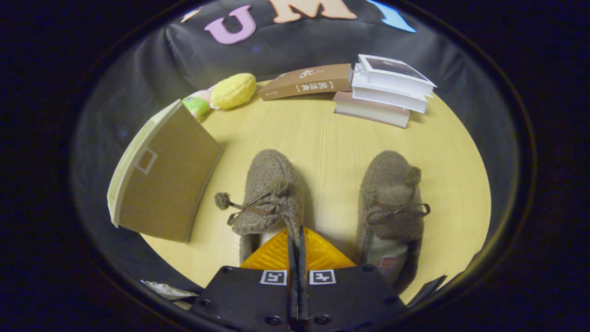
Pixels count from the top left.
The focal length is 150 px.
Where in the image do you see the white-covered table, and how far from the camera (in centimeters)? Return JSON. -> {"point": null, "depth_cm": null}
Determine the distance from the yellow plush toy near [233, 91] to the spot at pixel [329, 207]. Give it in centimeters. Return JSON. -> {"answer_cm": 43.4}
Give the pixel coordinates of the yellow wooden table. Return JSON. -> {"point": [323, 133]}
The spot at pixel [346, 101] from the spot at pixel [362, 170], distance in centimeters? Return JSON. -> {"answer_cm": 17.5}
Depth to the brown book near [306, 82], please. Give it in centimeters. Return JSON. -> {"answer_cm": 30.7}
